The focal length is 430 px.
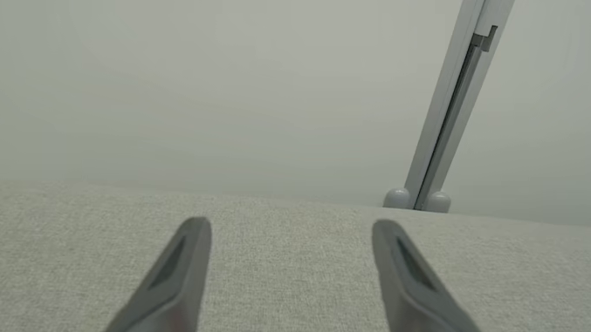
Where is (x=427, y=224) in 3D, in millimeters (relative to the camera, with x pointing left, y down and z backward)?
(-113, 50, -362)

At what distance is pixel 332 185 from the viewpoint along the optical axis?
27.10 inches

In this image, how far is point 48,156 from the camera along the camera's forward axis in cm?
65.5

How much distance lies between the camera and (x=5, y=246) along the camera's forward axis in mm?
273

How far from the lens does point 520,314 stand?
0.864ft

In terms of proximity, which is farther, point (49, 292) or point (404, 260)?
point (49, 292)

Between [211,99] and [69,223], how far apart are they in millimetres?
348

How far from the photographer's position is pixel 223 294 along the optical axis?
25.1cm

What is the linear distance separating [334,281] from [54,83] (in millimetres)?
527

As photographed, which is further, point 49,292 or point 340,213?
point 340,213

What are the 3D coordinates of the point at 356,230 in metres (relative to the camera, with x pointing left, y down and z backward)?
(-0.049, 0.052, -0.341)

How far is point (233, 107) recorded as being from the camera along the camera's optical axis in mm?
629

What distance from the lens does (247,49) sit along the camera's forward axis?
595 mm

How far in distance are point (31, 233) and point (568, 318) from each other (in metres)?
0.36

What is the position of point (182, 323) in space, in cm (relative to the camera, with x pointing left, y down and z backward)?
(2.1, 3.0, -7.8)

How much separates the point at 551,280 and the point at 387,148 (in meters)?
0.38

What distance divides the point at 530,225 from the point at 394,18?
330 millimetres

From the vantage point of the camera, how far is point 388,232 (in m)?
0.10

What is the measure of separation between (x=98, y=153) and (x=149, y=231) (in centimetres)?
40.5

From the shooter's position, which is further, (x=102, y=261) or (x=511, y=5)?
(x=511, y=5)

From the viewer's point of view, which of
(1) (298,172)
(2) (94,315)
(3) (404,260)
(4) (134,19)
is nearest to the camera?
(3) (404,260)

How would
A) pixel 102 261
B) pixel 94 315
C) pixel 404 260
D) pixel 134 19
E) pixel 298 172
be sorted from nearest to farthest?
1. pixel 404 260
2. pixel 94 315
3. pixel 102 261
4. pixel 134 19
5. pixel 298 172

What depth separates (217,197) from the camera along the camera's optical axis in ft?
1.22
